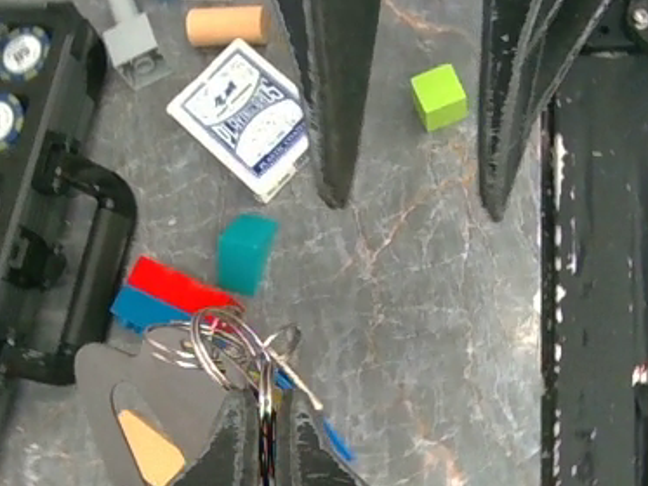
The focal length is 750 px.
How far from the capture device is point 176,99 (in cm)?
48.4

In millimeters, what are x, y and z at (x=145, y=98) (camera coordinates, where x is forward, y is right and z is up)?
(510, -121, 97)

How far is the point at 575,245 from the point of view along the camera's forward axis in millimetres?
426

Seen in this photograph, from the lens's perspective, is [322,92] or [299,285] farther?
[299,285]

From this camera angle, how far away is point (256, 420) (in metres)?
0.120

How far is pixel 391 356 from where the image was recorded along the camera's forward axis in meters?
0.424

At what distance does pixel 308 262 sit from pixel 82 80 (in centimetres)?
18.7

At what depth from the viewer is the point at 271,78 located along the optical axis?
474 mm

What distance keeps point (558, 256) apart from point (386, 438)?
0.457 ft

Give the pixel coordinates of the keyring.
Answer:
[231, 353]

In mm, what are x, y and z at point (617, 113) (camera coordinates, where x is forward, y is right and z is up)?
(445, 166, 73)

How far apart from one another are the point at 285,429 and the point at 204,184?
380mm

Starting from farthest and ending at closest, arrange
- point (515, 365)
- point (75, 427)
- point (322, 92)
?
point (75, 427) → point (515, 365) → point (322, 92)

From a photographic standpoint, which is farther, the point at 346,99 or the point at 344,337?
the point at 344,337

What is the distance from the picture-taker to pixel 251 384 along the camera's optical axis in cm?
14.2

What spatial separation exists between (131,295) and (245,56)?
16.9 cm

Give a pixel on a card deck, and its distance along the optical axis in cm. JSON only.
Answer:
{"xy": [240, 113], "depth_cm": 47.1}

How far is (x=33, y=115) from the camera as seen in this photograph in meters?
0.451

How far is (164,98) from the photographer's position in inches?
19.97
